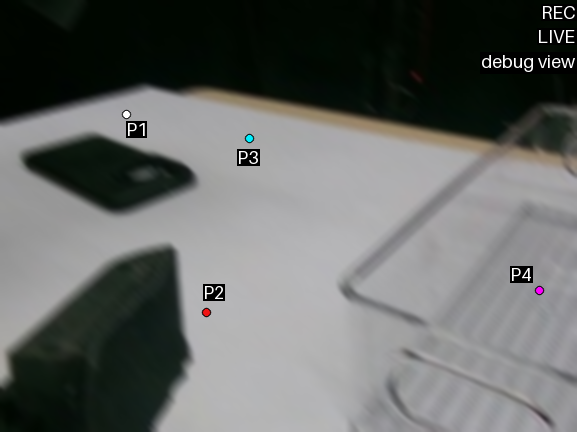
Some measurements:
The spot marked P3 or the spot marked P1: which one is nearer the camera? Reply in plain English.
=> Of the spot marked P3 and the spot marked P1, the lower depth value goes to the spot marked P3.
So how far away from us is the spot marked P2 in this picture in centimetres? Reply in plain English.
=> The spot marked P2 appears at a camera distance of 29 cm.
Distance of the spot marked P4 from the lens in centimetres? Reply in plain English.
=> From the lens, the spot marked P4 is about 28 cm away.
